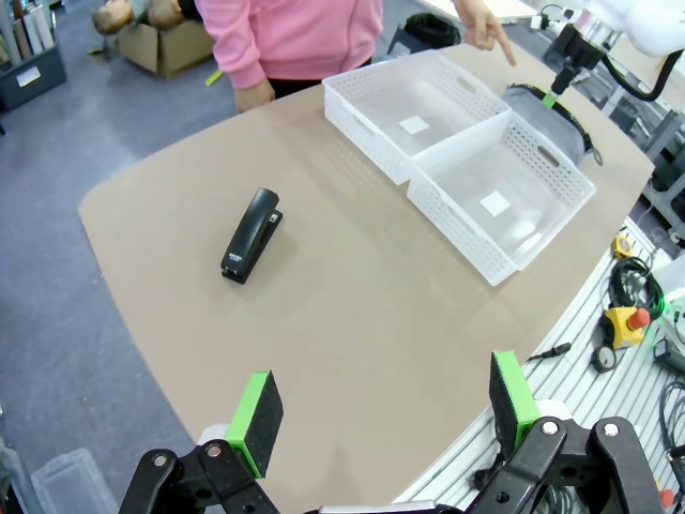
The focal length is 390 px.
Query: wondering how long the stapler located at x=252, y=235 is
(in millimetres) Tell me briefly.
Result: Roughly 121 millimetres at its longest.
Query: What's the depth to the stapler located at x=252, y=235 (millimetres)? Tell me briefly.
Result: 462 millimetres or so.
